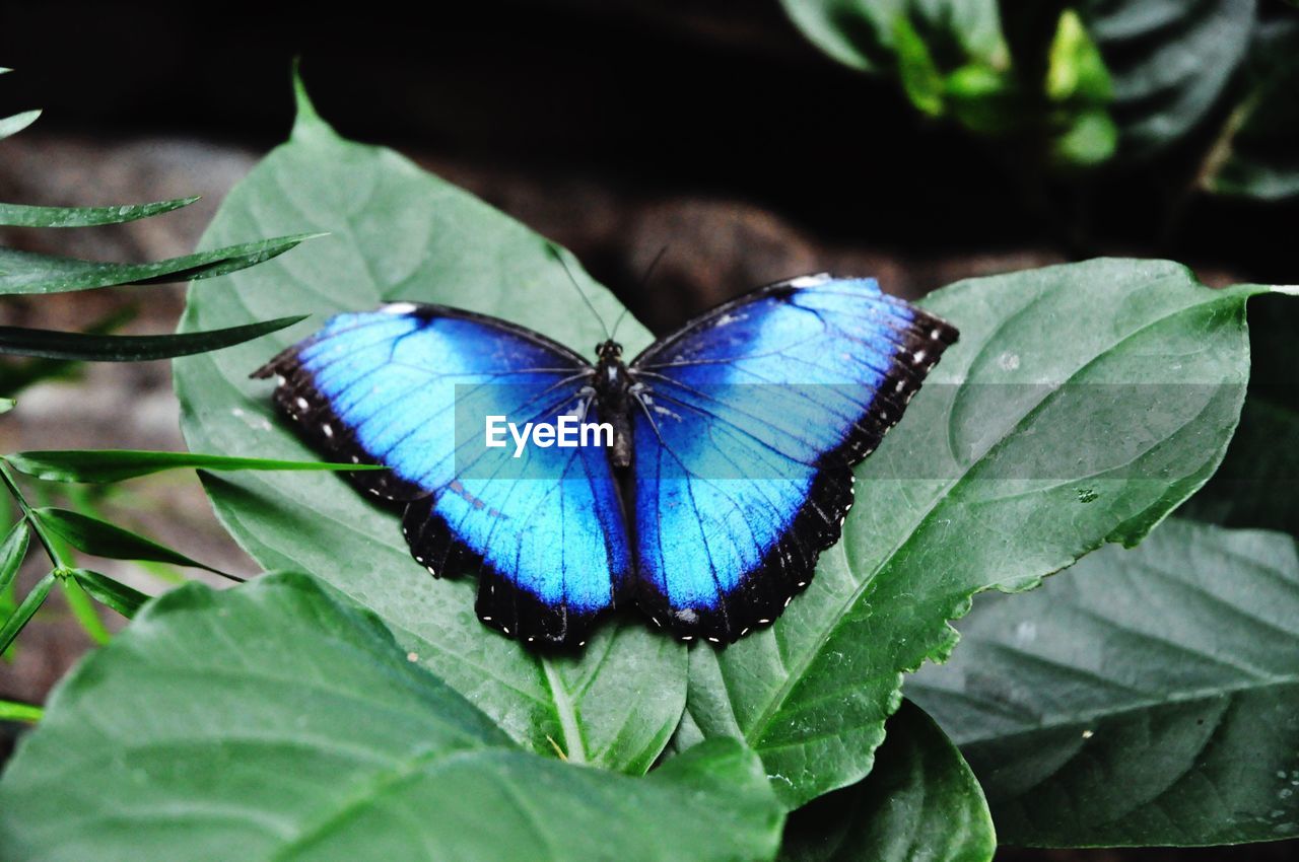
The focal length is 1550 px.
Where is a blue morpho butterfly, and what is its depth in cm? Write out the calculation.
Position in the image: (664, 472)
Edge pixels: (316, 445), (898, 420)
Span in pixels = √((898 - 316)² + (445 - 420)²) = 583 px
True span ≈ 9.5 cm
Distance from the camera = focal length · true span / span in pixels = 1550 · 9.5 / 583 = 25.3 cm
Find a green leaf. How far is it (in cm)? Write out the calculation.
Position in the image: (357, 533)
Edge pixels: (274, 154), (570, 757)
Span in pixels = √((570 - 274)² + (757 - 154)²) = 672 px
True span ≈ 10.9 cm
Distance from the camera = focal length · true span / span in pixels = 1550 · 10.9 / 672 = 25.1 cm
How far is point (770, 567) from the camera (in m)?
0.242
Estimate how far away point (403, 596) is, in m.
0.241
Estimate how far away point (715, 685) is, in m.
0.239
